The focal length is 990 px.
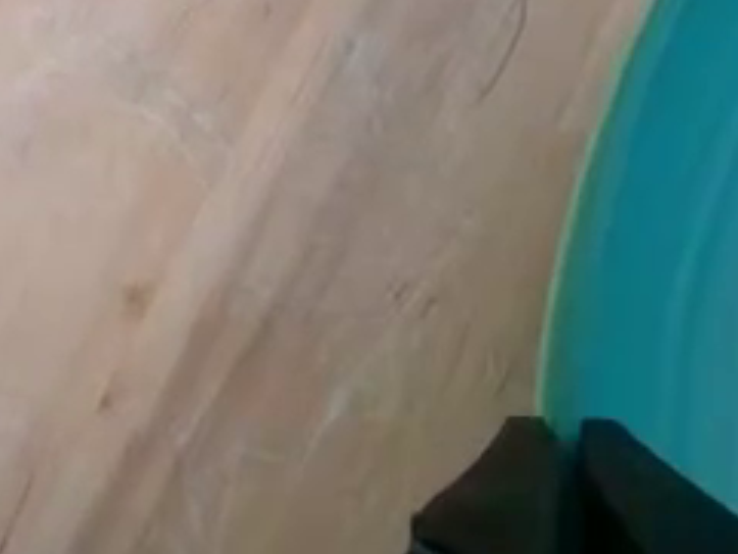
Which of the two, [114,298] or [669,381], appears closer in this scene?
[669,381]

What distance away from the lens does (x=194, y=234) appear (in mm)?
152

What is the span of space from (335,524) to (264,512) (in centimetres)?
1.1

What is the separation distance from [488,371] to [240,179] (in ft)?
0.158

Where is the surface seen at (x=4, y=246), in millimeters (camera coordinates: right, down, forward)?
(-53, -4, 151)

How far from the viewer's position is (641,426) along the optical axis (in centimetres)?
12.4

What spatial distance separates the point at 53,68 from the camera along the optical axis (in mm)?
154

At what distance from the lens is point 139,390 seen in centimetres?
14.9

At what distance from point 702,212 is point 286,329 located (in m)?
0.063

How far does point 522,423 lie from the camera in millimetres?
103

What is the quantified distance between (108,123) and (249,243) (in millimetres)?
28

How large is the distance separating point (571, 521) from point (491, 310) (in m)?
0.071

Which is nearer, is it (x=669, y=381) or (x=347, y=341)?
(x=669, y=381)

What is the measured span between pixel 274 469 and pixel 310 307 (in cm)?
2.5

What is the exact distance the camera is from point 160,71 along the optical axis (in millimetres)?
155

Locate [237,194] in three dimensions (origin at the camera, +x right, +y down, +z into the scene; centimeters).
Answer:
(-2.0, -1.3, 15.3)

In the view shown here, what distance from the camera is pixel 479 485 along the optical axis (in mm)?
85

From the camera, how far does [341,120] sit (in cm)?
15.6

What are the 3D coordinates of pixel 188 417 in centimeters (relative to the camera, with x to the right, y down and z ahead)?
(-2.6, 2.1, 14.9)

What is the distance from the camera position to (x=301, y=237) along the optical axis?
153 millimetres
